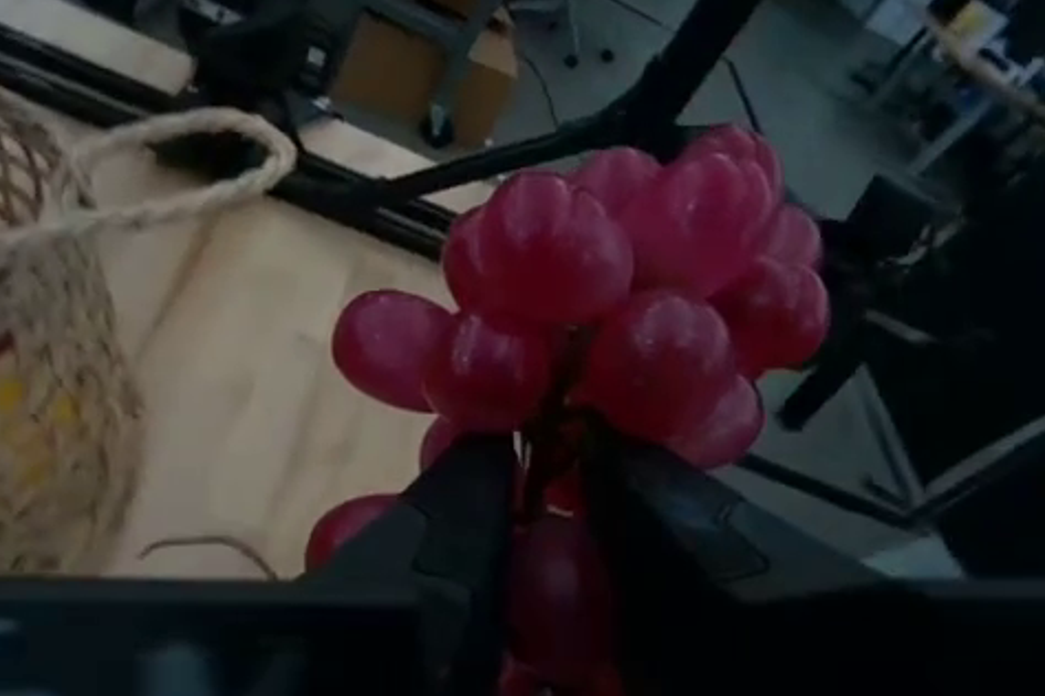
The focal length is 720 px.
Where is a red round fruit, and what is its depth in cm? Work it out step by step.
Position in the image: (389, 327)
Edges: (375, 397), (399, 292)
Size in pixels = sqrt((399 - 375)**2 + (397 - 292)**2) = 108 px
Actual size ~ 1.7 cm
Depth = focal length * actual size / size in pixels = 720 * 1.7 / 108 = 11.3 cm
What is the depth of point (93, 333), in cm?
39.3
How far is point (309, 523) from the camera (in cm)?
54.4
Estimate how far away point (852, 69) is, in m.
5.456
